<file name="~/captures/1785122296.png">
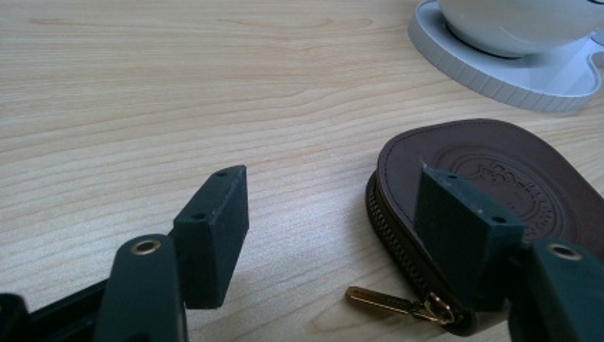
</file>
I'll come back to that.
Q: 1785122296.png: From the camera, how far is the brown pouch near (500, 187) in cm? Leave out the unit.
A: 14
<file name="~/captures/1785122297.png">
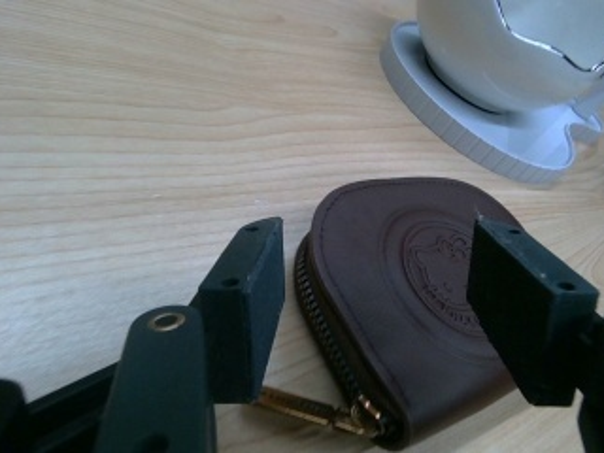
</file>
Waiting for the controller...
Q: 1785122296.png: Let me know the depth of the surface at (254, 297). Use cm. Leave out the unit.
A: 12
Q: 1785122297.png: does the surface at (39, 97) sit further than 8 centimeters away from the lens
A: Yes.
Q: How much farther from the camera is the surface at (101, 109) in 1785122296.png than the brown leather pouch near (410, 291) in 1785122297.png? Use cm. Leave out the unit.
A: 3
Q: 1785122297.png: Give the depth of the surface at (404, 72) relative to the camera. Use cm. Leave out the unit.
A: 26
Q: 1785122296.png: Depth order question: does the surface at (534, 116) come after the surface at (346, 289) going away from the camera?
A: Yes.
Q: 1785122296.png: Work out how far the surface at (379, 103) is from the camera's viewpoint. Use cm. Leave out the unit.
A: 21
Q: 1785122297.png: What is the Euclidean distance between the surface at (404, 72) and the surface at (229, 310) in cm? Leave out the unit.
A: 24
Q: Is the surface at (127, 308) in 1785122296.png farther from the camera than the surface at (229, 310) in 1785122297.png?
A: No.
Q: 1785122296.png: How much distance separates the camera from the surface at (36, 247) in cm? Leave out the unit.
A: 11
